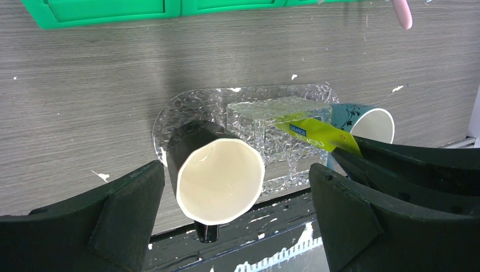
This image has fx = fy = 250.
1. Distance of the tray located at [187, 105] from the lens? Roughly is fine.
approximately 12 inches
2. so is the tray located at [187, 105] left of the tool tip or what
(yes/no)
yes
3. Check: the black mug located at [218, 181] lies to the left of the end effector? (yes/no)
yes
